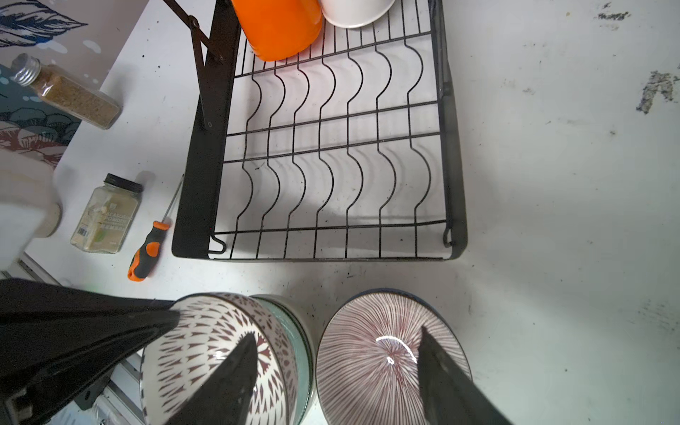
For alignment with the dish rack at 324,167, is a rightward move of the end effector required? No.
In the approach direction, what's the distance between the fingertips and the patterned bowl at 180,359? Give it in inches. 2.1 inches.
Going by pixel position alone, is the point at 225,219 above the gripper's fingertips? Yes.
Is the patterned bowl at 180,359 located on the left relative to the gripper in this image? Yes.
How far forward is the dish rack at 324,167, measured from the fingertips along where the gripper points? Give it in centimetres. 21.9 centimetres.
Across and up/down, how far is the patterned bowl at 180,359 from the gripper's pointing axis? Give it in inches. Left: 4.6 inches / down: 3.5 inches.
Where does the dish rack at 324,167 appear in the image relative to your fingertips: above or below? Above.
